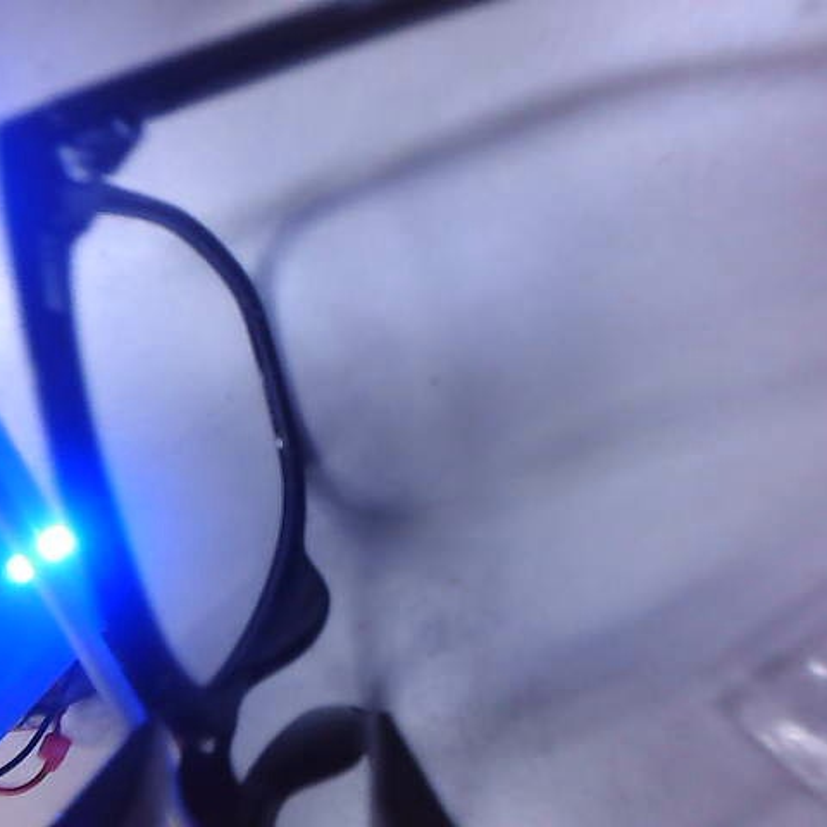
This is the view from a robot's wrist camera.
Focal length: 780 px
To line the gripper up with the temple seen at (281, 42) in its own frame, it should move 0.1 cm to the left and 6.8 cm up.
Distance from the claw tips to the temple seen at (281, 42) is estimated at 9.3 cm.
